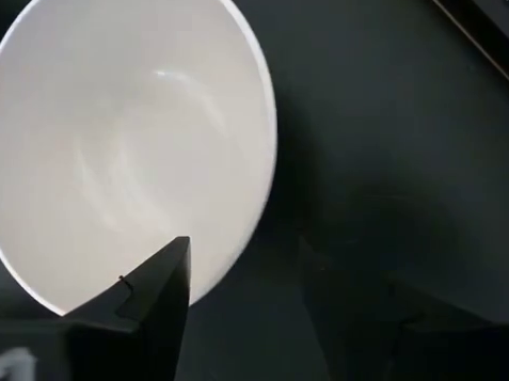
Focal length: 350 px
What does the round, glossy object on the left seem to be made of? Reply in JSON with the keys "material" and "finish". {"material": "ceramic or smooth plastic", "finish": "glossy"}
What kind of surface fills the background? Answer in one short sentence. The background is a plain, dark, nearly black surface.
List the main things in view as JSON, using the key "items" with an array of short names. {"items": ["white bowl", "black gripper fingers", "dark surface"]}
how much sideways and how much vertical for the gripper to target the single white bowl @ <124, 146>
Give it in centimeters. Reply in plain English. Centering the claw on the single white bowl @ <124, 146> means moving it 6 centimeters left and 1 centimeter up.
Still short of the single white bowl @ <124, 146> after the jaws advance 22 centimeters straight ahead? no
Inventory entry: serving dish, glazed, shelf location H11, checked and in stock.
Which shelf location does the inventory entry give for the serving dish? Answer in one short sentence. The serving dish is at shelf location H11.
